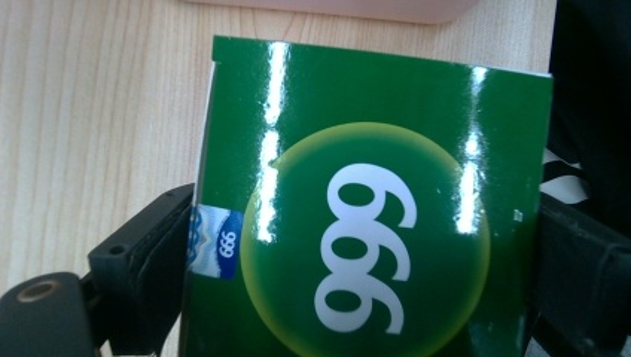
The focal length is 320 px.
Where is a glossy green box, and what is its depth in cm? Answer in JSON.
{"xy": [366, 195], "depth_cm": 7.4}
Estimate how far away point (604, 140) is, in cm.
19.0
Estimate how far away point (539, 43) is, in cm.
14.4
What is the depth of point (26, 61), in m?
0.148
